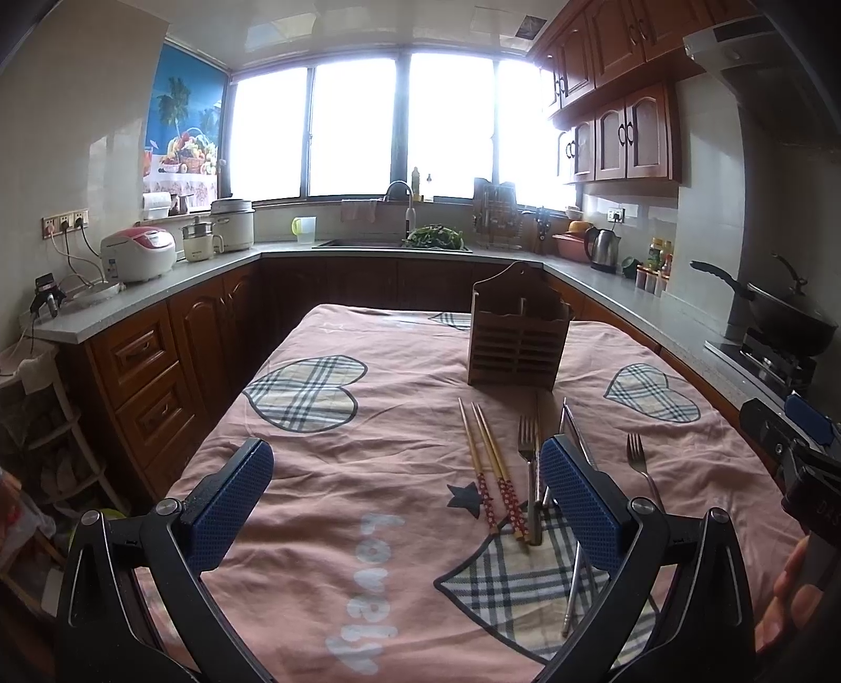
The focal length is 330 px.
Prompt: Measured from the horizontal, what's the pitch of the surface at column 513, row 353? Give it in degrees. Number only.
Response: 90

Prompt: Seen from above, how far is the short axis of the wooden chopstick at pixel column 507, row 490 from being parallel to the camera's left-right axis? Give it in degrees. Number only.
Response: 7

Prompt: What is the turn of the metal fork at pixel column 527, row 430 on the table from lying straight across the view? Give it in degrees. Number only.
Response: 77

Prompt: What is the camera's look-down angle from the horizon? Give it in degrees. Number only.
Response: 24

